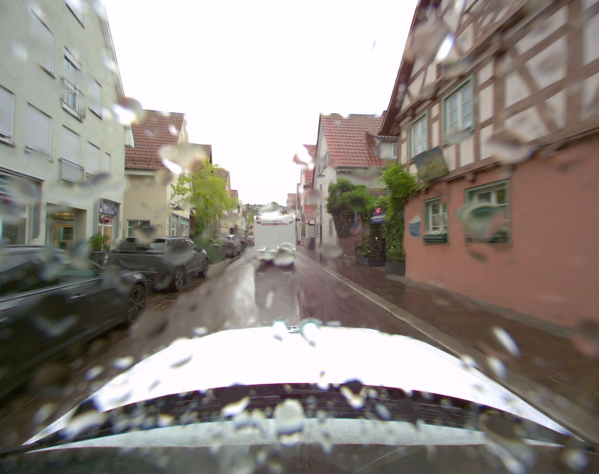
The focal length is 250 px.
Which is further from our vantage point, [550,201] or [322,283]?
[322,283]

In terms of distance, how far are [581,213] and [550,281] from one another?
1167 mm

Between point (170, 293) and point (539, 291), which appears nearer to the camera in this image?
point (539, 291)

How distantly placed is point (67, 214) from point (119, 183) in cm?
325

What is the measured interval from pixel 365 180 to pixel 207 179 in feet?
32.3

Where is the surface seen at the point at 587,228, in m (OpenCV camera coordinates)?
(4.28, -0.12, 3.80)

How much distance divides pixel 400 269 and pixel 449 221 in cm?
299

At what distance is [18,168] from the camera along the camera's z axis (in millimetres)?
6750

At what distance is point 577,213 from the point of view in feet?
12.8

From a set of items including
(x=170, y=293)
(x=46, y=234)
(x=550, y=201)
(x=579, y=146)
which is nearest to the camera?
(x=579, y=146)

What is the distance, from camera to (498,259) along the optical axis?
5.21m

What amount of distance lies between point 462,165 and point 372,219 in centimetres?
544

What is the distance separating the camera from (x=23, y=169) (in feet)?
22.7

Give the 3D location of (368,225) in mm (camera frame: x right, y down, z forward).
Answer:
(3206, -556, 11601)

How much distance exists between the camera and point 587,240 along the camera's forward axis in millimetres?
3796

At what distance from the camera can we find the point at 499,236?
5068mm

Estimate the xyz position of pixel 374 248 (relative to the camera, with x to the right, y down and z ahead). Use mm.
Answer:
(3971, 598, 13267)

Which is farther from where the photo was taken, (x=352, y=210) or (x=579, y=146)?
(x=352, y=210)

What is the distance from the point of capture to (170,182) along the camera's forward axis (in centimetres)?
1801

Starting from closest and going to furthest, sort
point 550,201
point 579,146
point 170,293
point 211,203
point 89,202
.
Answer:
point 579,146, point 550,201, point 170,293, point 89,202, point 211,203

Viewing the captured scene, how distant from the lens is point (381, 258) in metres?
11.8

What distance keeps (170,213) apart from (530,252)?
62.6 feet

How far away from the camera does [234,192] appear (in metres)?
51.4
